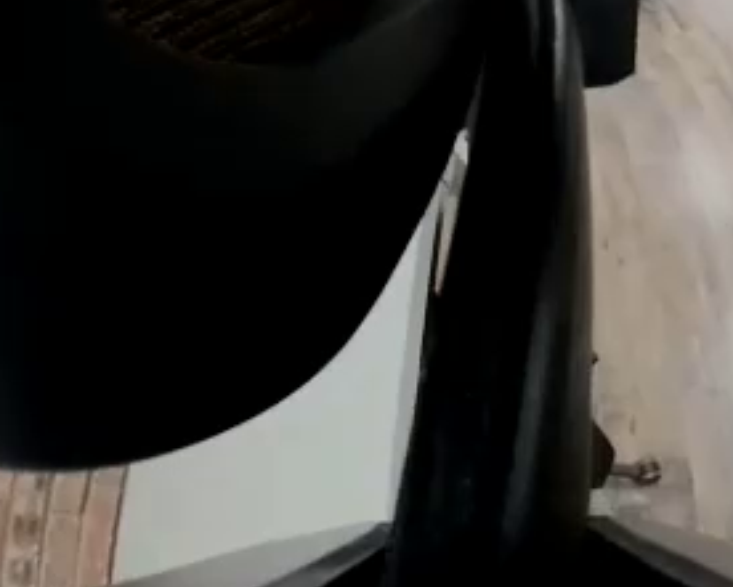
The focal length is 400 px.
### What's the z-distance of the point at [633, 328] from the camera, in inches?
Approx. 36.5 in.

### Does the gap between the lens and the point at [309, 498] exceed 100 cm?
No.

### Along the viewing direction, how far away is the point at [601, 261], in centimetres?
Approx. 109.5 cm.

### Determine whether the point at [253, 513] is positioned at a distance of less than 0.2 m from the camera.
No.

